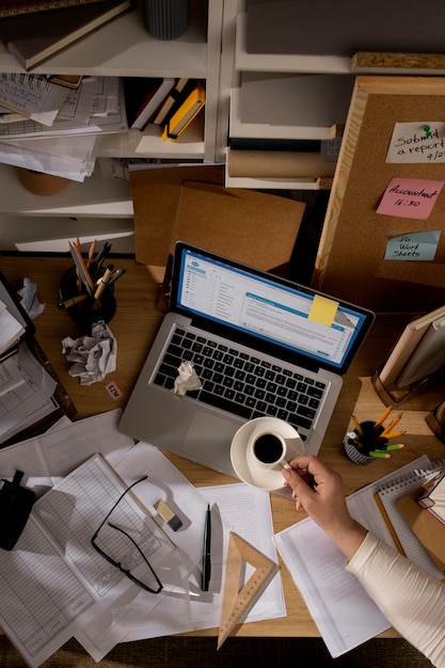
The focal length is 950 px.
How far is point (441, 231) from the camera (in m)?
1.297
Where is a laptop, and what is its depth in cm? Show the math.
Location: (240, 359)
Edges: (121, 418), (366, 309)
Apparent span = sqrt((366 - 121)^2 + (418 - 309)^2) = 268 px
True span ≈ 39.6 cm
Distance from the camera = focal length * true span / apparent span = 950 * 39.6 / 268 = 140.4 cm
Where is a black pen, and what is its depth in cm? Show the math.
Location: (206, 552)
Edges: (205, 590), (208, 505)
Apparent span = sqrt((208 - 205)^2 + (590 - 505)^2) = 85 px
True span ≈ 12.1 cm
Distance from the camera = focal length * true span / apparent span = 950 * 12.1 / 85 = 135.2 cm
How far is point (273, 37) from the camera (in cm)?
109.5
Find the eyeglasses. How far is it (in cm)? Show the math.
Location: (133, 543)
Edges: (114, 504), (145, 590)
Apparent span = sqrt((145 - 114)^2 + (590 - 504)^2) = 91 px
True span ≈ 12.9 cm
Distance from the camera = focal length * true span / apparent span = 950 * 12.9 / 91 = 134.7 cm
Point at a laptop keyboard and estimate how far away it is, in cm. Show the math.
Location: (241, 381)
Edges: (167, 353), (316, 409)
Apparent span = sqrt((316 - 167)^2 + (409 - 353)^2) = 159 px
True span ≈ 23.6 cm
Distance from the camera = focal length * true span / apparent span = 950 * 23.6 / 159 = 141.0 cm
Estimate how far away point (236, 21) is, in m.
1.106
